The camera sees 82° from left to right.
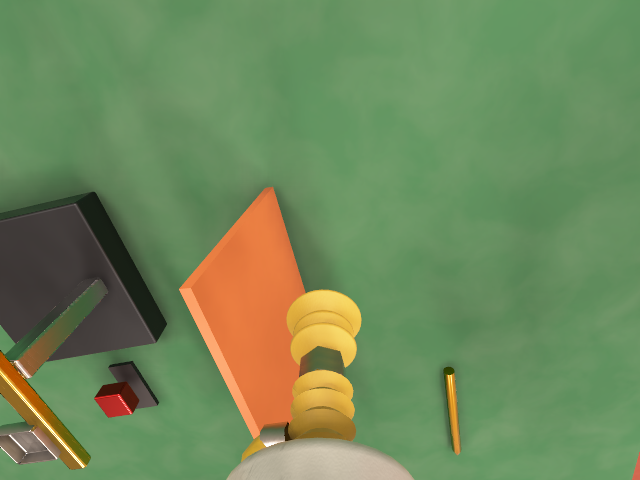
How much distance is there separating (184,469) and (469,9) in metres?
0.523

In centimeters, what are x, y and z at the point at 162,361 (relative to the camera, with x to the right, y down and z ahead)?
(-15.1, 11.7, 35.1)

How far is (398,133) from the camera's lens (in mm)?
247

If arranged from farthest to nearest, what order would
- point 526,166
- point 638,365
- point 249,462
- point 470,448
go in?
point 470,448 → point 638,365 → point 526,166 → point 249,462

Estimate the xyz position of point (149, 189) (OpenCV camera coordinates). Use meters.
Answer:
(-0.126, -0.037, 0.269)

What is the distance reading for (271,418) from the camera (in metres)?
0.219

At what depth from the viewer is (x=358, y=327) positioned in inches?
4.78

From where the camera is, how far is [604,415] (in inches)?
14.71

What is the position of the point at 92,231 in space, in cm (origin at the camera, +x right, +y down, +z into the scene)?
(-16.1, -0.6, 25.9)

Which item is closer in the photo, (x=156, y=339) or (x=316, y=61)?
(x=316, y=61)

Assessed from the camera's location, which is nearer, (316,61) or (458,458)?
(316,61)

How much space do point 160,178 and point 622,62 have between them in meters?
0.311

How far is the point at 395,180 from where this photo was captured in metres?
0.262

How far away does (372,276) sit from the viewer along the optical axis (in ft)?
0.987

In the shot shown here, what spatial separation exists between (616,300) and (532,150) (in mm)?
163

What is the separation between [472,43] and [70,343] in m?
0.377

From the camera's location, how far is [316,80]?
0.764 ft

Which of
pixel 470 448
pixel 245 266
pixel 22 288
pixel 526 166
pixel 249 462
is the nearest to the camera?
pixel 249 462

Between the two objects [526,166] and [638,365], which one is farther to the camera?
[638,365]

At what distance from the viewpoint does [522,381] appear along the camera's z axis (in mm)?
353

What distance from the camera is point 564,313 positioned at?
1.032 ft

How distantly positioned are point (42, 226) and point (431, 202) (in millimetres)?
278
